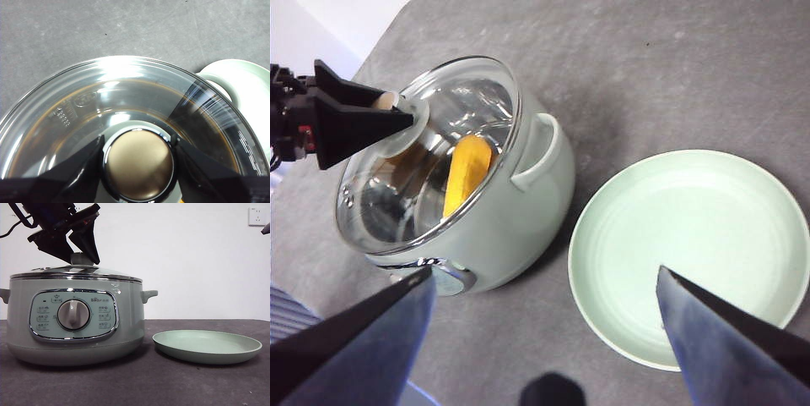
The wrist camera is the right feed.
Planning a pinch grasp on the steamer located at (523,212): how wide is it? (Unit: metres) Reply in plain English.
The width across the steamer located at (523,212) works out to 0.183 m.
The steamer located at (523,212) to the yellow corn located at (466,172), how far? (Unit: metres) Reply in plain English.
In the real scene, the steamer located at (523,212) and the yellow corn located at (466,172) are separated by 0.109 m, point to point.
